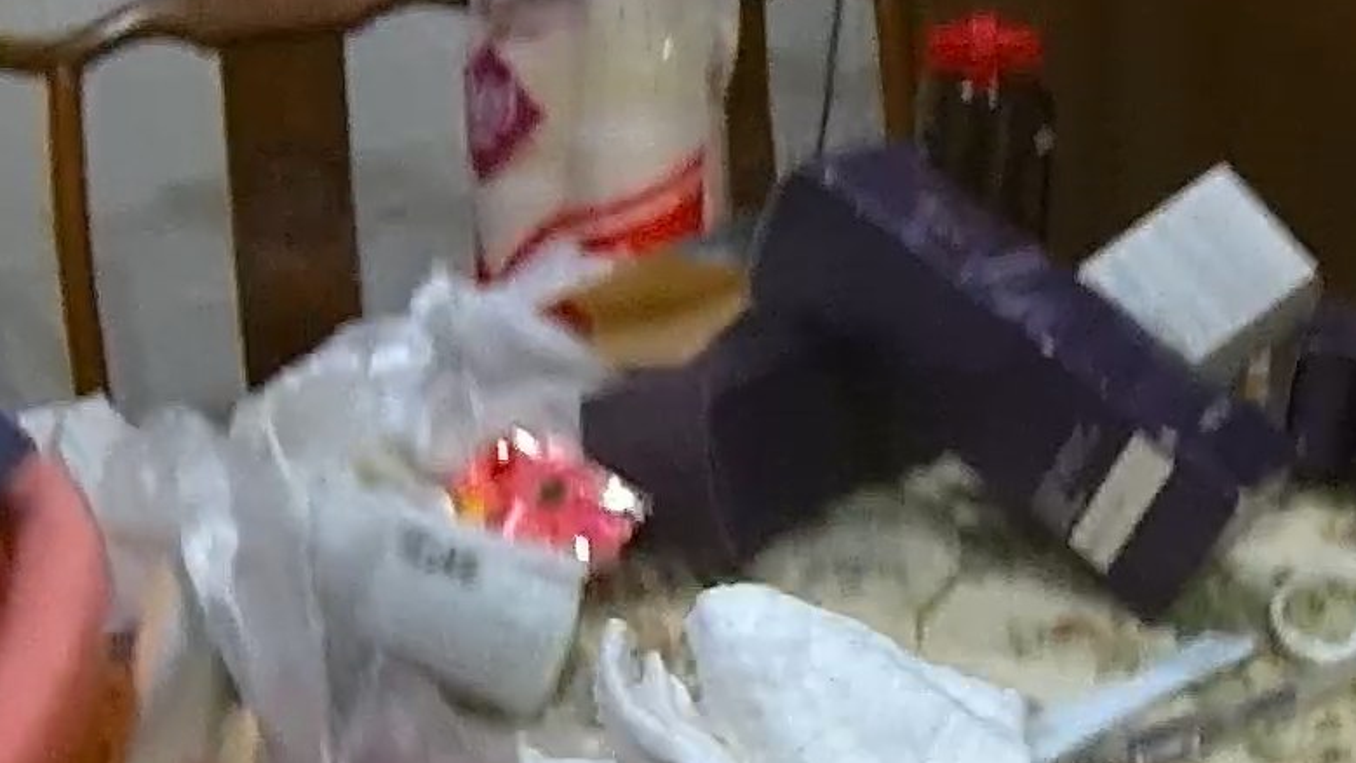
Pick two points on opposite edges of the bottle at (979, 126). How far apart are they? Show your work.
True size ≈ 6.3 cm
Opposite edges: (921, 126), (1052, 126)
Size in the image = 1052 - 921 = 131 px
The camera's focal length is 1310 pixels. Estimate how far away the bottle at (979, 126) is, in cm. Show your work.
Distance = focal length * true size / size in the image = 1310 * 6.3 / 131 = 63.0 cm
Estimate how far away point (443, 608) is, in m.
0.323
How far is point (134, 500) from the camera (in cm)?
25.4
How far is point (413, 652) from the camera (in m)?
0.322
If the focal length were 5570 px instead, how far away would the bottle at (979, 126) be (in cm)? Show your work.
Distance = focal length * true size / size in the image = 5570 * 6.3 / 131 = 267.9 cm
